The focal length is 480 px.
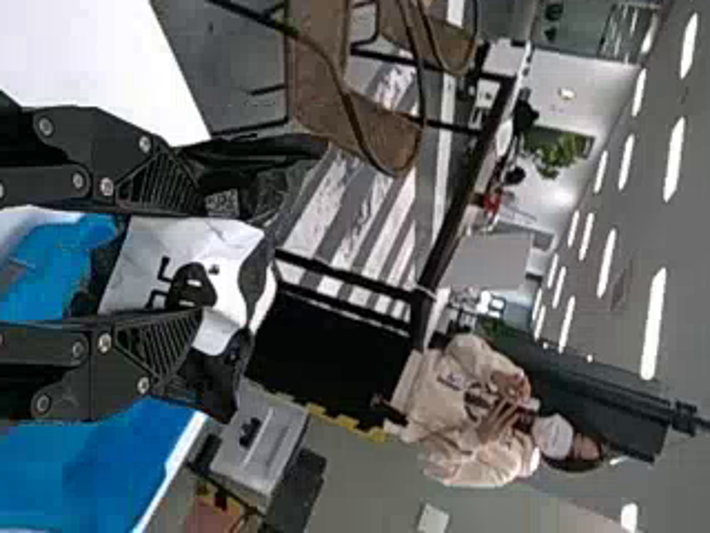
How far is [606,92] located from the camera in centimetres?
956.7

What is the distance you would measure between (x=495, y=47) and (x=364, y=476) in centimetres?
487.8

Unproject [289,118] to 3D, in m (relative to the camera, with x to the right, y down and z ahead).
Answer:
(-0.199, -0.448, 1.453)

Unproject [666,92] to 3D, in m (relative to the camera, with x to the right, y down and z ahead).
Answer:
(4.659, -2.609, 7.099)

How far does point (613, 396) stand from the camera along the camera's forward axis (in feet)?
6.001

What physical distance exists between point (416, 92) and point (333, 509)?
130.69 inches

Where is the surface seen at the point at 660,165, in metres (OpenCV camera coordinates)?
(4.003, -1.328, 6.246)

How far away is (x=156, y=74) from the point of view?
476mm

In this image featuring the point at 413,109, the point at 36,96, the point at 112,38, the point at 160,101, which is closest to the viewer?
the point at 36,96

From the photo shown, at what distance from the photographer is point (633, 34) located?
9.441m

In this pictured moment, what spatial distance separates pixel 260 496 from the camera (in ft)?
7.854

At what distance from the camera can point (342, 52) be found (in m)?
1.625

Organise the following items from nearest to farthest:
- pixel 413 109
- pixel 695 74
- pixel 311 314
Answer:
1. pixel 311 314
2. pixel 413 109
3. pixel 695 74

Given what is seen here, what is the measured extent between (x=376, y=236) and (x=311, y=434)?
2.225 metres

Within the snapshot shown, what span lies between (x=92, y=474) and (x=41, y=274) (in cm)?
30.8

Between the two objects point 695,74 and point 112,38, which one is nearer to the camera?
point 112,38

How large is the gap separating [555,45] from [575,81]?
3.241ft

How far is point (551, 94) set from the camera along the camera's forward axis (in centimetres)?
992.8

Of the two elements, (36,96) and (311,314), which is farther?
(311,314)

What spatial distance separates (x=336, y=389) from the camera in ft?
5.929

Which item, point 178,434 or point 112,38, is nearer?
point 112,38

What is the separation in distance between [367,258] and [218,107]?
260.5cm

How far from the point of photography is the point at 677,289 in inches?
174.99
